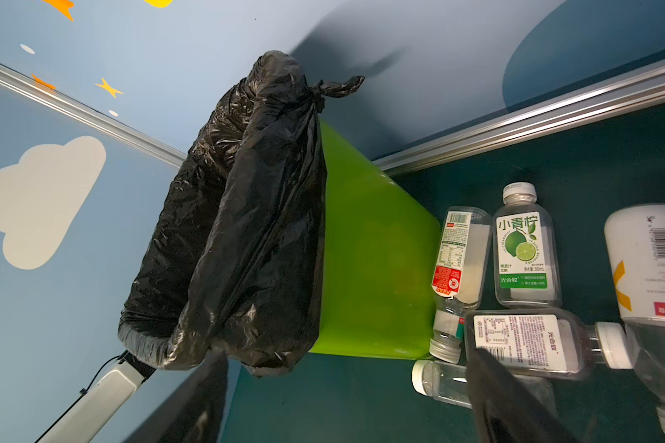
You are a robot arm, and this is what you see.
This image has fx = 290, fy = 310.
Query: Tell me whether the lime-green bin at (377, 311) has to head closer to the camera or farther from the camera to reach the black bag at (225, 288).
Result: closer
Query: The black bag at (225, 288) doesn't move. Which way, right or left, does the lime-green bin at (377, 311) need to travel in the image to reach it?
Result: left
